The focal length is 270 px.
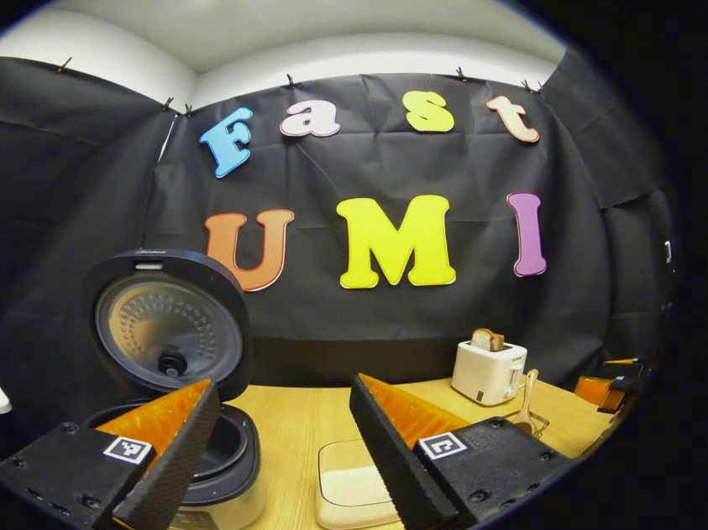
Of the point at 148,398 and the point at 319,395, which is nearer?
the point at 148,398

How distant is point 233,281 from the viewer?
0.244 meters

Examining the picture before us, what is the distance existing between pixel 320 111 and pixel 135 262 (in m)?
0.873

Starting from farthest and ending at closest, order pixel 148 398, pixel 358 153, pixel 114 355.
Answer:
pixel 358 153 → pixel 148 398 → pixel 114 355

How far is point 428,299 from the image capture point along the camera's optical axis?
695 millimetres

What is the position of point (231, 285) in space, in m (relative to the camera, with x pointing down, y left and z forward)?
(0.023, 0.117, 0.236)

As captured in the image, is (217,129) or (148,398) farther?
(217,129)

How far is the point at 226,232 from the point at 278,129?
467 mm

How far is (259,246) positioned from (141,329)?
0.560m

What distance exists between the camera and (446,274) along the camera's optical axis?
2.276ft

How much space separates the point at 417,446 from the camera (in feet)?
0.230

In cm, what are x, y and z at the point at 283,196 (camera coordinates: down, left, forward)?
(-24.7, 21.4, 79.2)

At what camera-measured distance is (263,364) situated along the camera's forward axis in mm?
701

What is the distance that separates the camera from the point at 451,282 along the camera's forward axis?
691 millimetres

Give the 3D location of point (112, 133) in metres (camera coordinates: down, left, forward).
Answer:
(-0.584, 0.836, 0.553)

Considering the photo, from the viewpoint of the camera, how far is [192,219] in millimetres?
797

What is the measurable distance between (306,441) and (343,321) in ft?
1.237

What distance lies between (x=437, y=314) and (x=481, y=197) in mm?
394

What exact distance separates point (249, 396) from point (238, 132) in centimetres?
103.2

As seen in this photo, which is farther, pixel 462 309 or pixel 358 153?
pixel 358 153

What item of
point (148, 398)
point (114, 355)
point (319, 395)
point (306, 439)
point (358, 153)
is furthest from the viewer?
point (358, 153)

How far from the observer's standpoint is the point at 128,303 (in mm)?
213

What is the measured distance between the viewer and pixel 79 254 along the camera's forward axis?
1.637 feet
